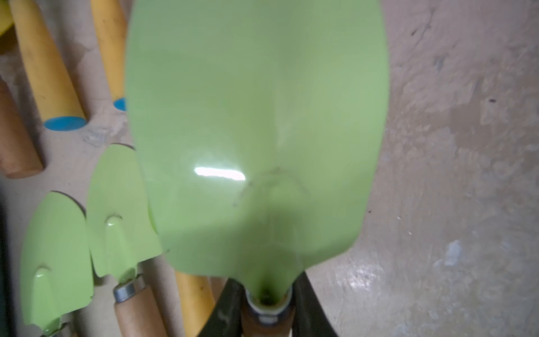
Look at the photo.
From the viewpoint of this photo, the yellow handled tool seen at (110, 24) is 137 millimeters away.
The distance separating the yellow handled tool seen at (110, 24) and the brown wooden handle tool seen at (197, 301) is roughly 192 millimeters.
